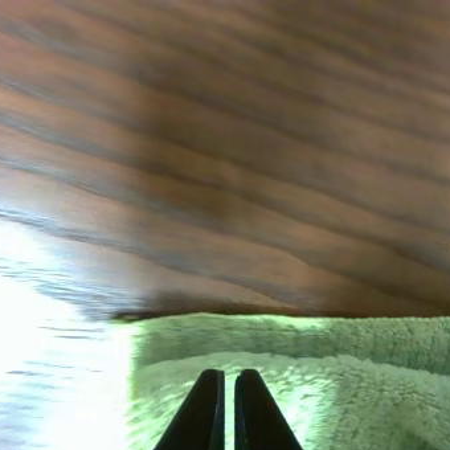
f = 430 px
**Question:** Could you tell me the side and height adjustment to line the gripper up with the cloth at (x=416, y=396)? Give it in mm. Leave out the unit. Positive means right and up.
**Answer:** (64, -39)

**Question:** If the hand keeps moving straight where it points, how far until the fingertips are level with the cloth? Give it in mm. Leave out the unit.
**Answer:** 35

